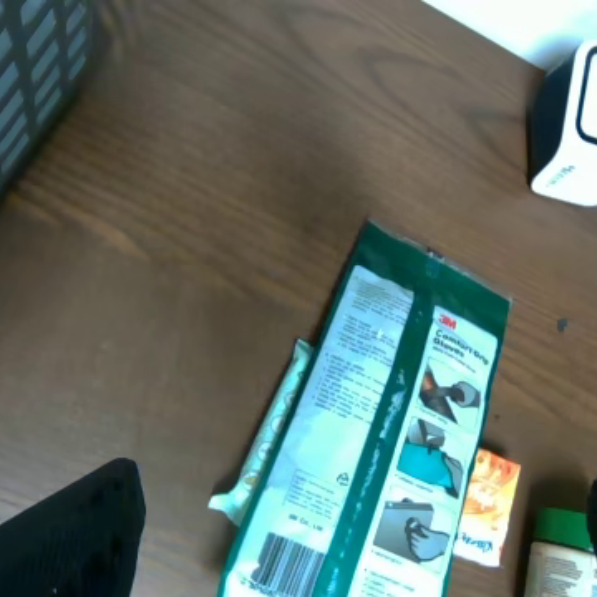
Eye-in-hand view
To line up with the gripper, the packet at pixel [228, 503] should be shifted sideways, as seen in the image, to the right.
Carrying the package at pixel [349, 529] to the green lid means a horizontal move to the right in the frame.
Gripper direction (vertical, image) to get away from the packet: up.
